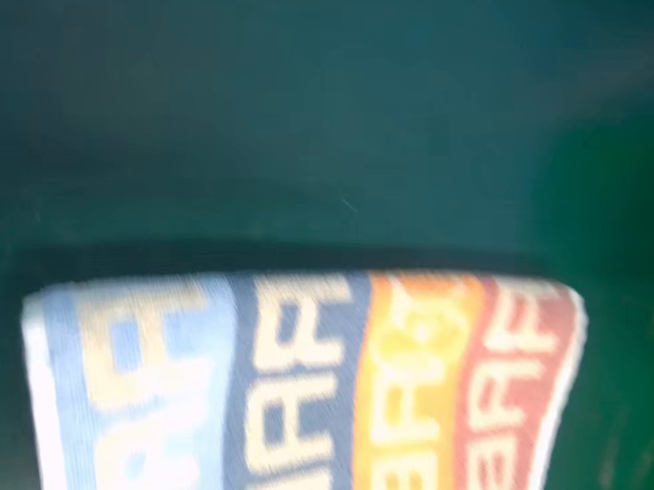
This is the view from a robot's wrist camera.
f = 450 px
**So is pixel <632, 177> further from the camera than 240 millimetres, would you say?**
Yes.

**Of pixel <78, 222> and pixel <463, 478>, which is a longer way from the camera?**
Pixel <463, 478>.

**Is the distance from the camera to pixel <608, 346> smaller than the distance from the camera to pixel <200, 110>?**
No.

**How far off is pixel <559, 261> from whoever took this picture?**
~280 millimetres.

